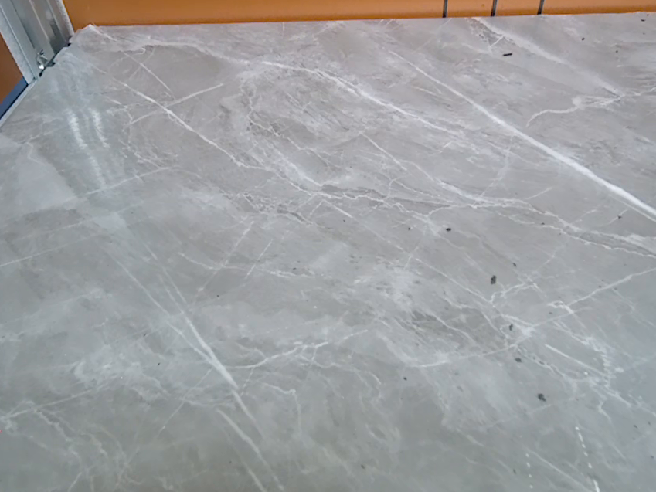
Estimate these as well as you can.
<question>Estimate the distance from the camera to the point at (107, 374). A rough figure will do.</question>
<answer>0.21 metres.</answer>
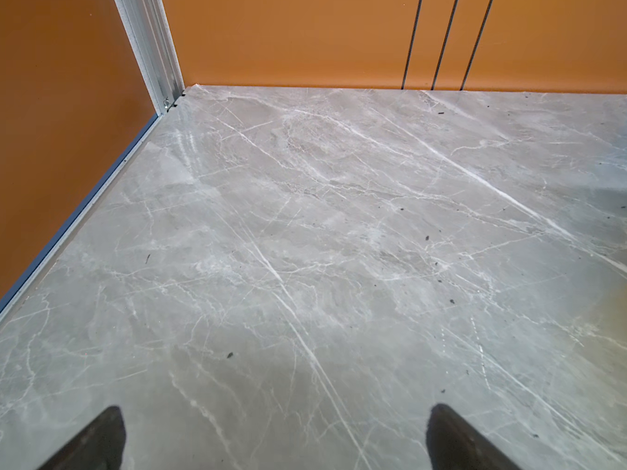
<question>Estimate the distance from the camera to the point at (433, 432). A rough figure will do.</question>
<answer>0.10 metres.</answer>
